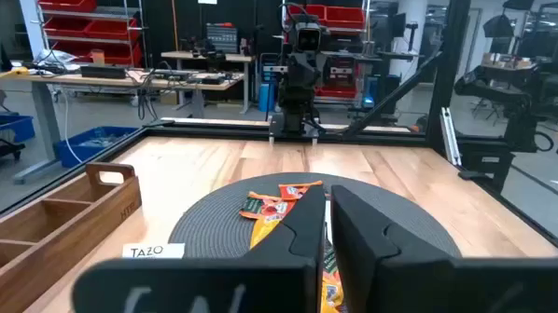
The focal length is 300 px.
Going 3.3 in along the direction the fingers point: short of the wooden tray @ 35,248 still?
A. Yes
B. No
A
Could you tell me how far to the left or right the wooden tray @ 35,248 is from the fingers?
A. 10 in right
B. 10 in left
B
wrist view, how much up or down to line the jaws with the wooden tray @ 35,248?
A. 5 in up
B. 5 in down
B
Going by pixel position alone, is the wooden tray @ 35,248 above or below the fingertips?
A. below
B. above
A
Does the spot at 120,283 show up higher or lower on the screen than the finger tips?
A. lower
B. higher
A
